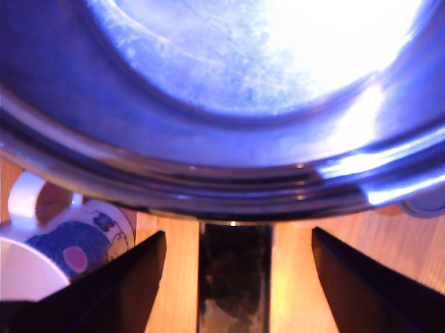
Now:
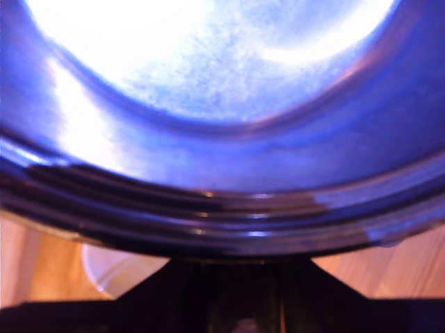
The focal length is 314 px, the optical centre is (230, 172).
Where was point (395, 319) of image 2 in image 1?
on the gripper
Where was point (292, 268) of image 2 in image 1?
on the gripper
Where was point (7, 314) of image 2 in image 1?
on the gripper
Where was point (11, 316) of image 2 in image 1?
on the gripper
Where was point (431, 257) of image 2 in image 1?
out of view
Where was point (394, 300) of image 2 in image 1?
on the gripper
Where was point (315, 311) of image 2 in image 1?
on the gripper
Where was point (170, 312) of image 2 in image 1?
on the gripper
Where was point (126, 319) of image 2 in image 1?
on the gripper
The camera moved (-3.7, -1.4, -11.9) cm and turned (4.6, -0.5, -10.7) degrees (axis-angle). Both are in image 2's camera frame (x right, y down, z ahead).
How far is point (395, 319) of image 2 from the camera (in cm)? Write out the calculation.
In image 1: it moves with the camera, so can't triangulate
Depth ≈ 5.3 cm
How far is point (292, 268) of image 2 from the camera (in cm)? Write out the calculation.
In image 1: it moves with the camera, so can't triangulate
Depth ≈ 9.7 cm
